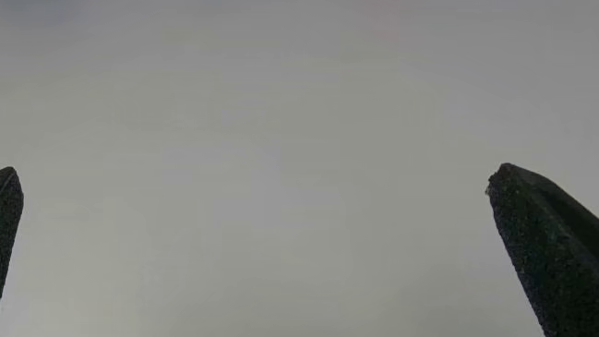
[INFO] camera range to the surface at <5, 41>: 16 inches
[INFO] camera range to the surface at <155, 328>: 9 inches
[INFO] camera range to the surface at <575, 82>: 15 inches
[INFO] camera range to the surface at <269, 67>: 15 inches
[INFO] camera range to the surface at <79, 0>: 18 inches
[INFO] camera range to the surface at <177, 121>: 14 inches
